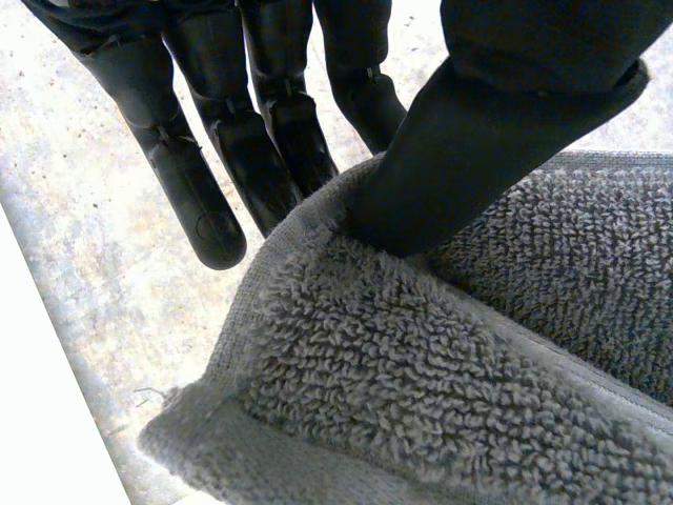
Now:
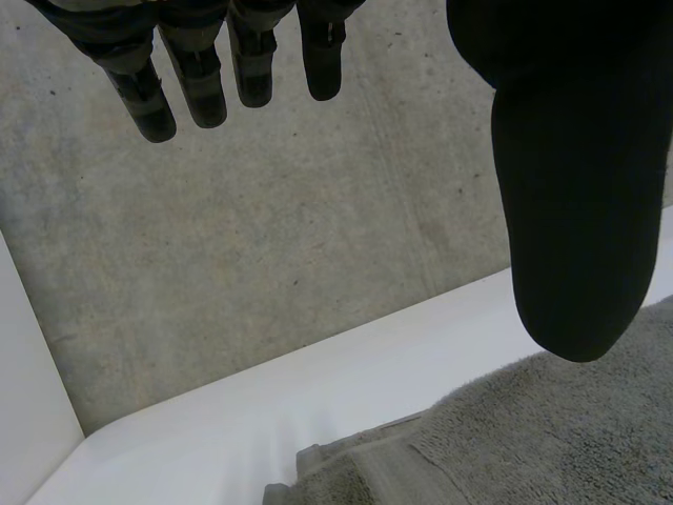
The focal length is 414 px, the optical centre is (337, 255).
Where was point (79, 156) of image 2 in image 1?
[120, 258]
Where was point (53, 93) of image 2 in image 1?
[95, 206]
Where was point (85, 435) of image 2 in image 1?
out of view
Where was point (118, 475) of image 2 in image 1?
out of view
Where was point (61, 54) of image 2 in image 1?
[101, 171]
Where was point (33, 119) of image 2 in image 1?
[79, 231]
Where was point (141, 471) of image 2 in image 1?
out of view
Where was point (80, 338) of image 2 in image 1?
[131, 428]
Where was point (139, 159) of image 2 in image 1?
[173, 254]
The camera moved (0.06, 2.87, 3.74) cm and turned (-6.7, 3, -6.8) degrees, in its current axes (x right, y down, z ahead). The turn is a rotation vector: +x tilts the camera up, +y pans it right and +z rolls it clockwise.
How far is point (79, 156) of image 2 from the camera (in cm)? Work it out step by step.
Same point in image 1: (120, 258)
Lens distortion: small
Corrected for the turn = (120, 258) rotated by (6.7, -3, 6.8) degrees = (93, 181)
Disparity in y = 181 - 156 = 25 px
Pixels from centre = 181 - 255 = -74 px
Depth = (focal length * move down - pixels from centre * move ahead) / disparity = (414 * 2.87 - (-74) * 3.74) / 25 = (1188.18 - (-276.76)) / 25 = 1464.94 / 25 = 58.6 cm
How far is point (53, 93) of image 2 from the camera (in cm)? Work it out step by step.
Same point in image 1: (95, 206)
Lens distortion: small
Corrected for the turn = (95, 206) rotated by (6.7, -3, 6.8) degrees = (69, 122)
Disparity in y = 122 - 93 = 29 px
Pixels from centre = 122 - 255 = -133 px
Depth = (focal length * move down - pixels from centre * move ahead) / disparity = (414 * 2.87 - (-133) * 3.74) / 29 = (1188.18 - (-497.42)) / 29 = 1685.6 / 29 = 58.1 cm
